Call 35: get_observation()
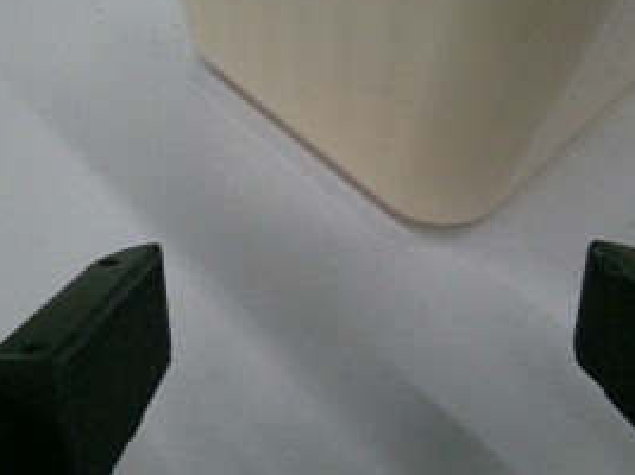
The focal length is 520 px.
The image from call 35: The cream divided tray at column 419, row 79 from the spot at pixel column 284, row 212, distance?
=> around 6.4 centimeters
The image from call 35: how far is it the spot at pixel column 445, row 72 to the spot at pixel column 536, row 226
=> around 7.9 centimeters
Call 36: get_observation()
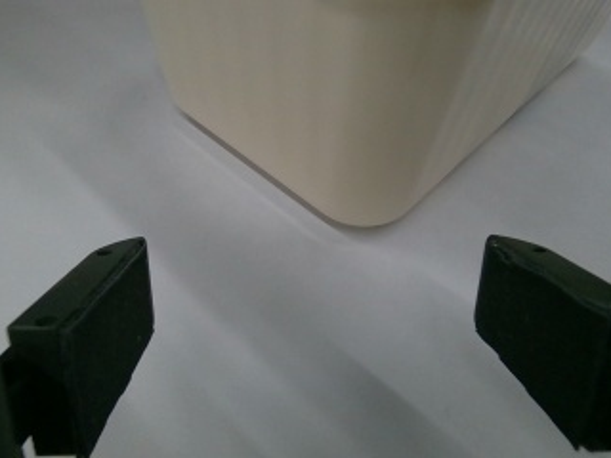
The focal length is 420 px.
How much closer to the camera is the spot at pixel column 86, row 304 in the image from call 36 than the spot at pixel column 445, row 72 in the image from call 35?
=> 4.2 centimeters
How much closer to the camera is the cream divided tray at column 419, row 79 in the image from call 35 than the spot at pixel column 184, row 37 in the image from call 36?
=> 3.8 centimeters
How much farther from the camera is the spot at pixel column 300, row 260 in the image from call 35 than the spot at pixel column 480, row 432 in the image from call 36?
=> 2.6 centimeters
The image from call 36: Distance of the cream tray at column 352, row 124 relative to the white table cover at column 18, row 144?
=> around 15.5 centimeters
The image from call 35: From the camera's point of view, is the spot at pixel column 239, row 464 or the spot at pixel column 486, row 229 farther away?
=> the spot at pixel column 486, row 229
